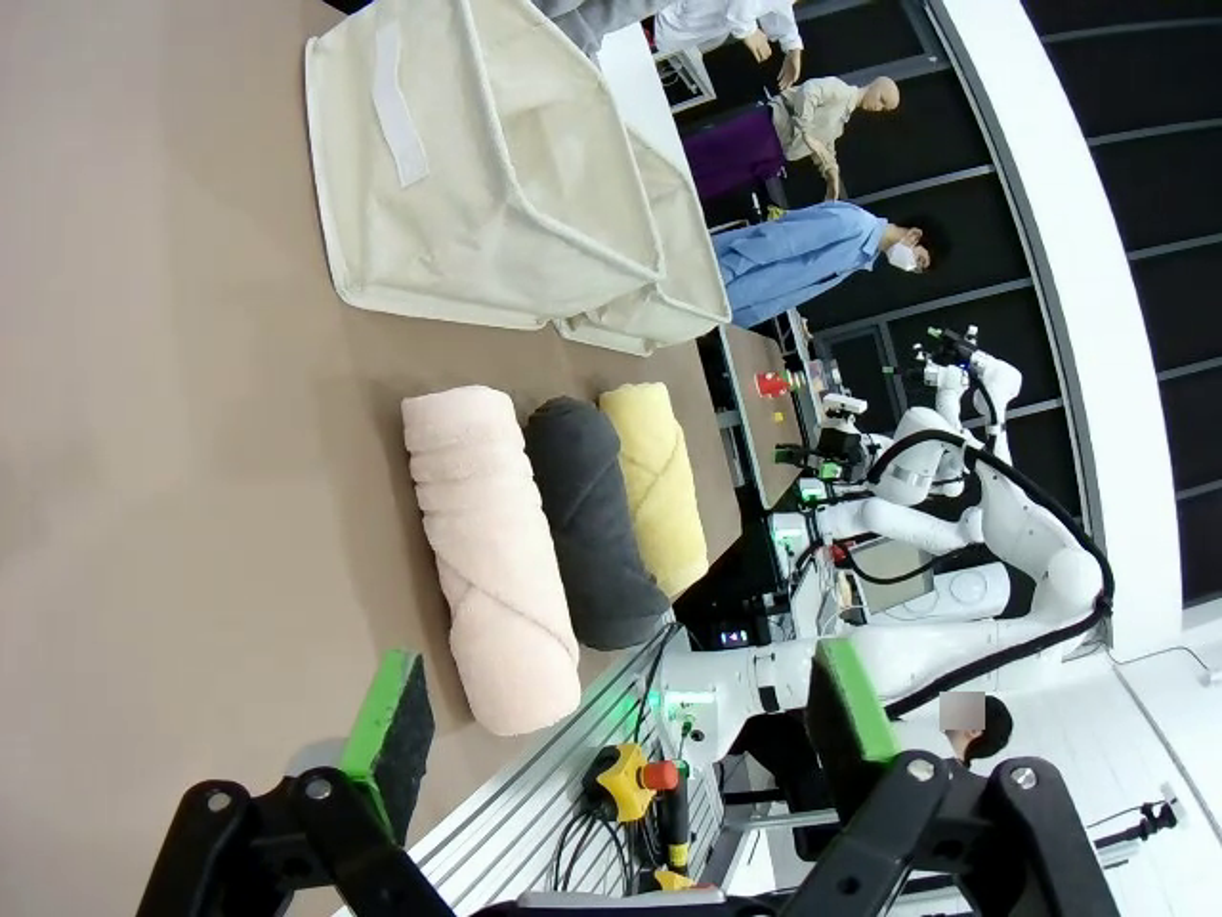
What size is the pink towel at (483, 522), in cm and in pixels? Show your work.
Actual span ~ 21.2 cm
Edge pixels: (451, 389), (534, 729)
Span in pixels = sqrt((534 - 451)**2 + (729 - 389)**2) = 350 px
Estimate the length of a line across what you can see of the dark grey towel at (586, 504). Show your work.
Actual span ~ 20.6 cm
Edge pixels: (554, 399), (629, 644)
Span in pixels = sqrt((629 - 554)**2 + (644 - 399)**2) = 256 px
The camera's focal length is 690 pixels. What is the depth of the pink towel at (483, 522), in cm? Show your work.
Distance = focal length * actual span / span in pixels = 690 * 21.2 / 350 = 41.8 cm
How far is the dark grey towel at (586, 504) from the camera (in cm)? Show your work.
Distance = focal length * actual span / span in pixels = 690 * 20.6 / 256 = 55.5 cm
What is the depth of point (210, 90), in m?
0.317
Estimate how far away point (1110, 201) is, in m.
3.138
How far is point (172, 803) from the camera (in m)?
0.227
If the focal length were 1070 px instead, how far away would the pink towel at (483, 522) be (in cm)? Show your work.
Distance = focal length * actual span / span in pixels = 1070 * 21.2 / 350 = 64.8 cm
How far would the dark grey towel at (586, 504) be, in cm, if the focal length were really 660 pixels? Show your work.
Distance = focal length * actual span / span in pixels = 660 * 20.6 / 256 = 53.1 cm
